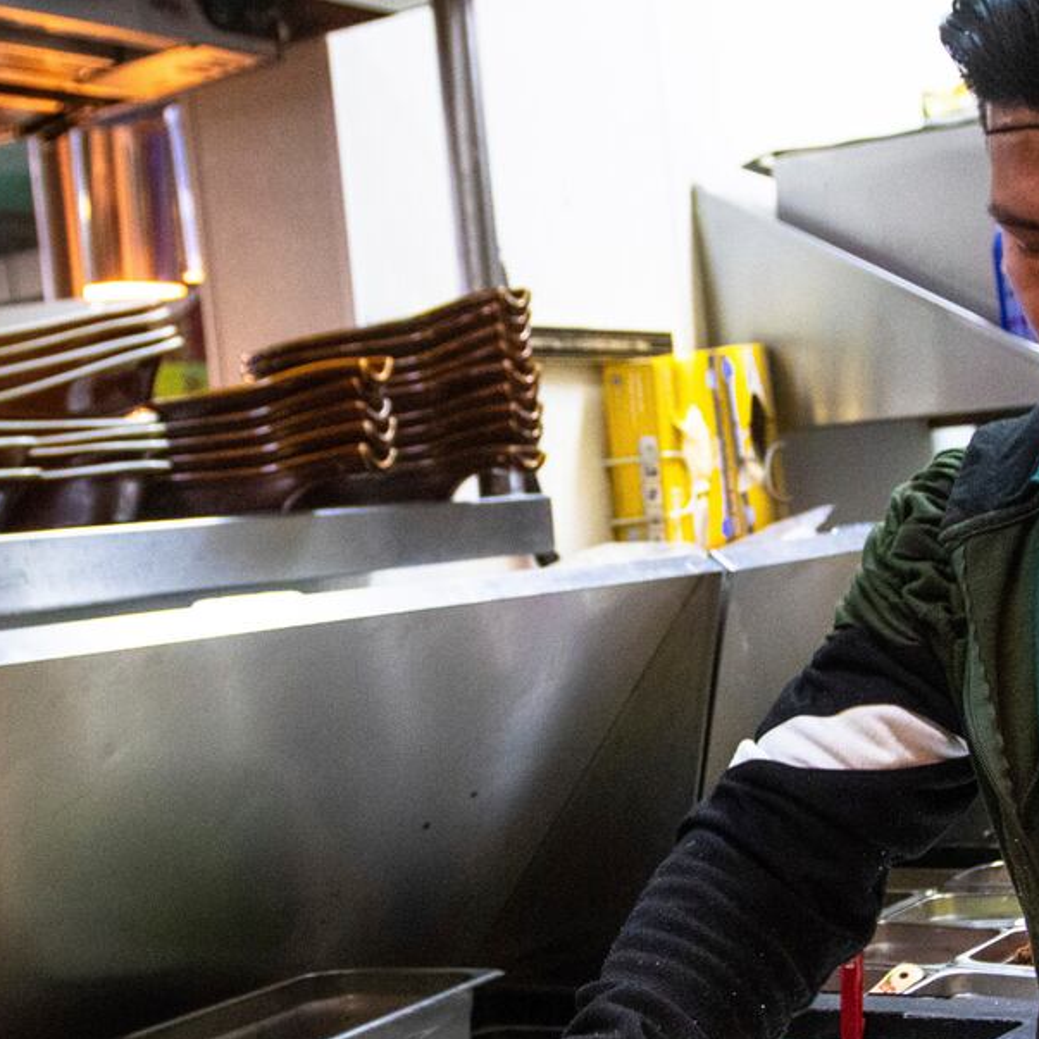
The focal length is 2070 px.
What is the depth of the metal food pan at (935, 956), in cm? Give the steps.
Edge pixels: (864, 964), (1006, 927)
True span ~ 20.2 cm
Apparent span = sqrt((1006 - 864)**2 + (964 - 927)**2) = 147 px
Distance from the camera = focal length * true span / apparent span = 2070 * 20.2 / 147 = 284.4 cm
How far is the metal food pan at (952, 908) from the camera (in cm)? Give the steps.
Edge pixels: (883, 916), (1023, 913)
True span ~ 20.6 cm
Apparent span = sqrt((1023 - 883)**2 + (916 - 913)**2) = 140 px
Distance from the camera = focal length * true span / apparent span = 2070 * 20.6 / 140 = 304.6 cm
